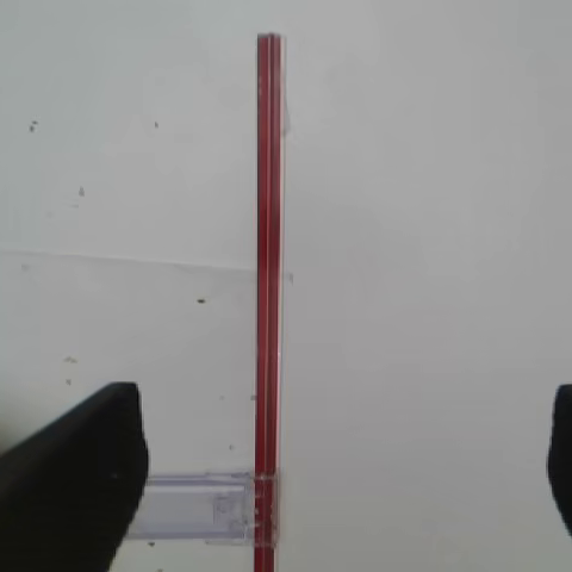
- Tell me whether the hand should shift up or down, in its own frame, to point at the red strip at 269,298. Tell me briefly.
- Move the gripper down.
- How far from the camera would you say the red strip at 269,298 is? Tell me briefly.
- The depth is 0.281 metres.
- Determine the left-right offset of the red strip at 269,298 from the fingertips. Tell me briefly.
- Around 0.037 metres left.
